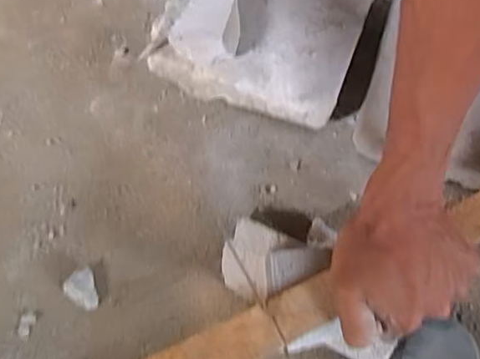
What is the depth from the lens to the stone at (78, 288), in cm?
53.4
